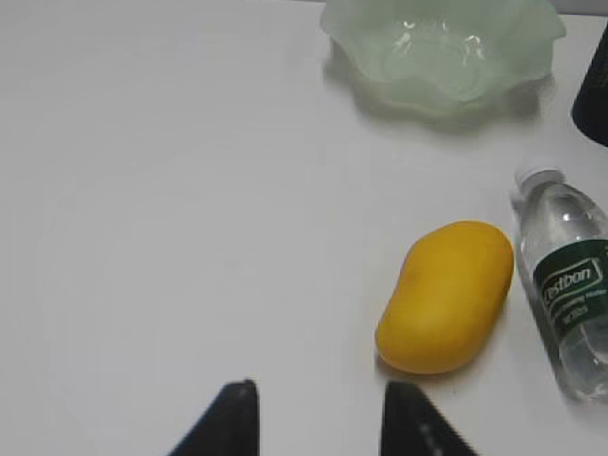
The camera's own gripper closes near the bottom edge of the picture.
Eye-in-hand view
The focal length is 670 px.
[INFO] Euclidean distance to the mango from fingertips: 26.9 cm.
